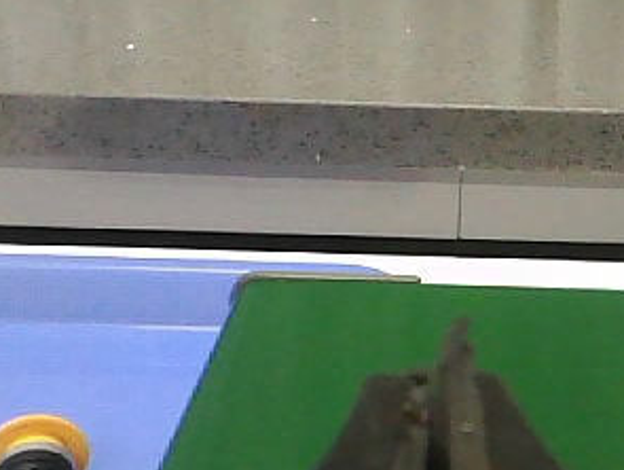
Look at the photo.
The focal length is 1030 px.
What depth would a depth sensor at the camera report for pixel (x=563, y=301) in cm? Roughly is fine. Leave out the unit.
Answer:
42
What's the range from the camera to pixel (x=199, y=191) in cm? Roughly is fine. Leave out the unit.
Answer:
64
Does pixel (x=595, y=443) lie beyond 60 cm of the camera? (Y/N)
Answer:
N
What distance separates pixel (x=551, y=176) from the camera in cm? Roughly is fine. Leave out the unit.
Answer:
60
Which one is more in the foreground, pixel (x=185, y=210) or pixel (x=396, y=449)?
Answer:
pixel (x=396, y=449)
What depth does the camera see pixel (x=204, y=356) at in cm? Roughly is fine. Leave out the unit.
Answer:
52
